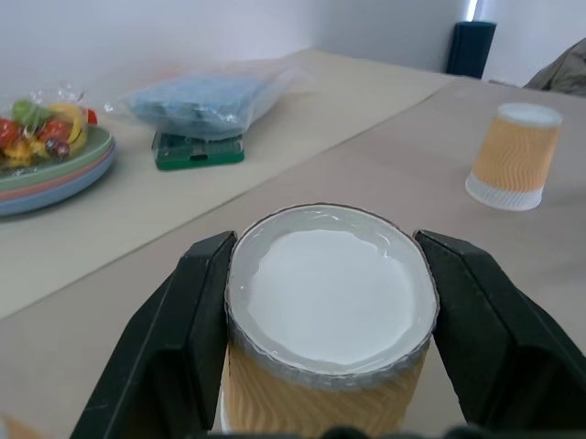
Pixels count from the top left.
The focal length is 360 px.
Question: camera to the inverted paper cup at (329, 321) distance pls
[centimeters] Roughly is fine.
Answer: ~8 cm.

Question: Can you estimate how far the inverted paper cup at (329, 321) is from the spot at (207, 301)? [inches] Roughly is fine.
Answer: ~1 in.

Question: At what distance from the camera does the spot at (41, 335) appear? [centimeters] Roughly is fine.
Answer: ~24 cm.

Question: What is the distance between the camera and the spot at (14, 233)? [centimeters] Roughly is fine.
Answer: ~34 cm.

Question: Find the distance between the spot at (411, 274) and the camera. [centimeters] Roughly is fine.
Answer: ~9 cm.

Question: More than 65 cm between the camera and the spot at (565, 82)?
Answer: Yes.

